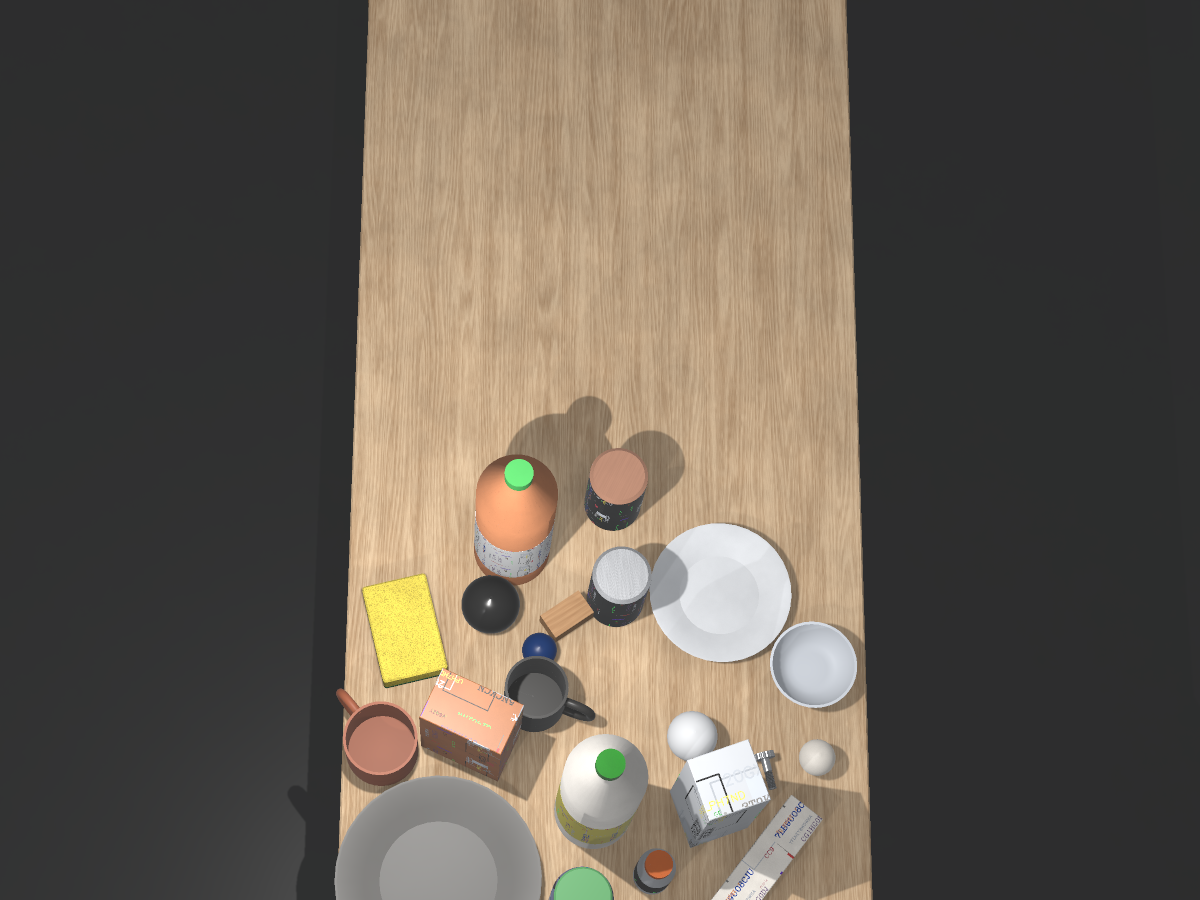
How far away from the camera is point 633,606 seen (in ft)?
8.761

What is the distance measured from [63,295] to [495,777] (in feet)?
4.797

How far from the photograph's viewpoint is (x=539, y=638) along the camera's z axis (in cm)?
271.1

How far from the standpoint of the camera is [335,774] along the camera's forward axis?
3.592 m

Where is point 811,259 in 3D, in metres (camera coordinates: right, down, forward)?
(0.257, -0.231, 2.907)

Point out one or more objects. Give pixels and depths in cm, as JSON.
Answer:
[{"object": "can", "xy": [619, 586], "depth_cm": 264.7}, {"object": "block", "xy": [566, 616], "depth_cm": 273.0}]

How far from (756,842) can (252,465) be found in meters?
1.348

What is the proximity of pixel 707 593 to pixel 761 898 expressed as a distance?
0.358 metres

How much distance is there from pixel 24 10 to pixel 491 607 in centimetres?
173.6

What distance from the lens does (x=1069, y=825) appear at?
11.928 feet

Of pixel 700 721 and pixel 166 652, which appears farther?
pixel 166 652

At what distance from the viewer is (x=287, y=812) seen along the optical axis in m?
3.571

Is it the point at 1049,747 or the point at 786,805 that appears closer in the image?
the point at 786,805

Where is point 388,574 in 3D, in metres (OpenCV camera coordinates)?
(-0.244, 0.144, 2.761)

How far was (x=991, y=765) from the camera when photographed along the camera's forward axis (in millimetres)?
3655

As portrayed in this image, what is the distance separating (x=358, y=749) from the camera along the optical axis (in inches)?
106.13

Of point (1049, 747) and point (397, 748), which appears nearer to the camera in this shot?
point (397, 748)

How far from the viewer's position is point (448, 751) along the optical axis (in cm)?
265.6
